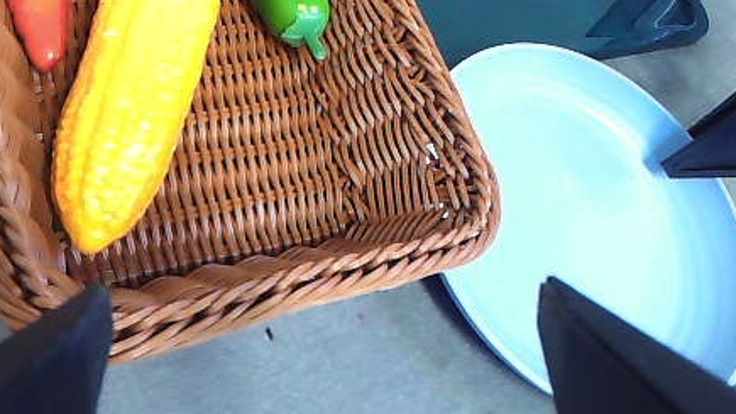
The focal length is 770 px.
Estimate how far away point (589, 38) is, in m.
0.493
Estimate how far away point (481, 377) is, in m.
0.347
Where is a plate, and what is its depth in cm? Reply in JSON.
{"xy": [650, 244], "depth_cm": 42.3}
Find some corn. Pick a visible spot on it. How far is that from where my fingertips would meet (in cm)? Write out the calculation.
Where the fingertips would meet: pixel (333, 301), depth ≈ 12.3 cm
Corn: pixel (129, 103), depth ≈ 28.0 cm
Forward = object depth − fingertip depth = 28.0 − 12.3 = 15.7 cm
Right of the fingertips ≈ -7.3 cm
Down from the fingertips ≈ -3.5 cm
Distance = √(forward² + right² + down²) = √(15.7² + (-7.3)² + (-3.5)²) = 17.7 cm
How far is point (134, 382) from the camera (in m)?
0.290
